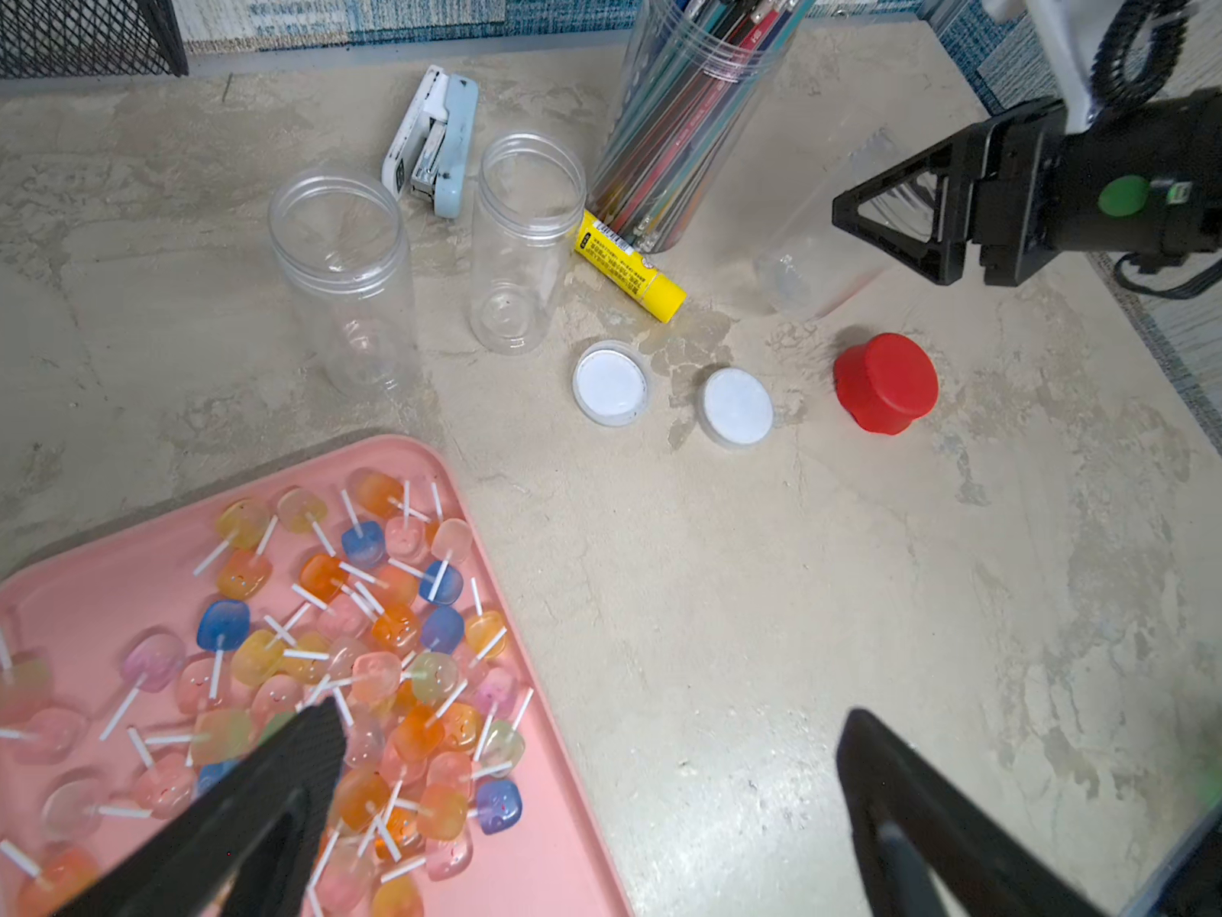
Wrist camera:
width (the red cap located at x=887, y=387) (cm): 7.5
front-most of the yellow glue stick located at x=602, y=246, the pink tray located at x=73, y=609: pink tray
